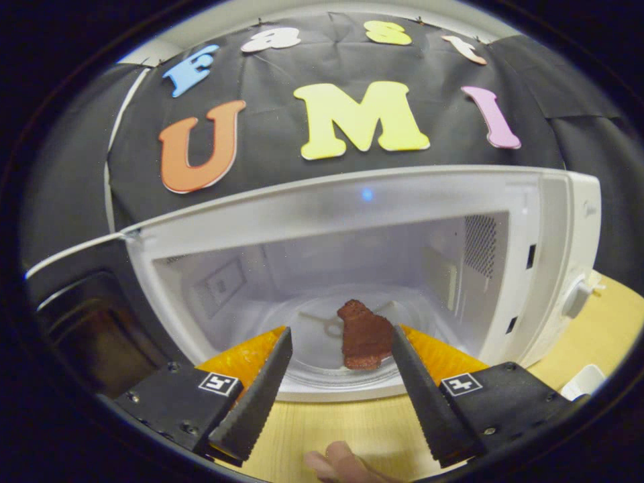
The microwave at pixel (373, 208) is at a depth of 13.3 cm.
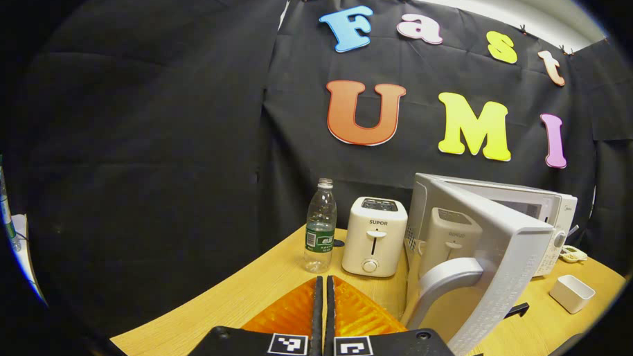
The door at pixel (491, 261) is at a depth of 7.5 cm.
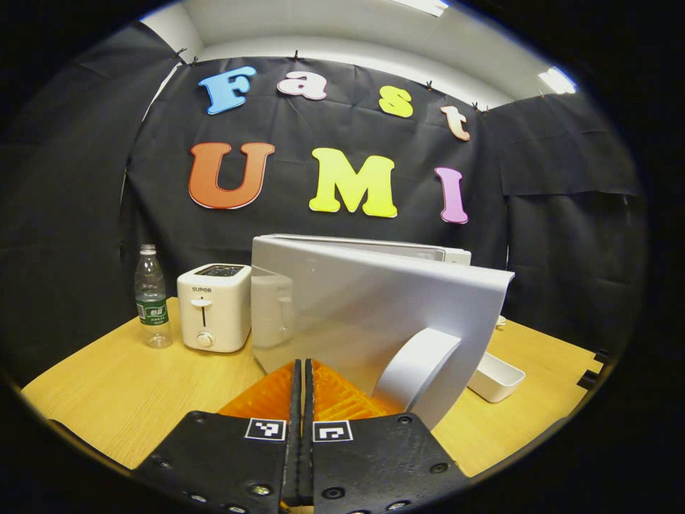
The spot at pixel (295, 371) is at a depth of 11.7 cm.
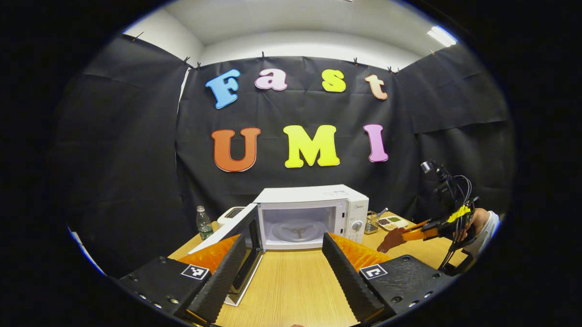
The small plastic bottle at pixel (203, 223) is at a depth of 44.8 cm.
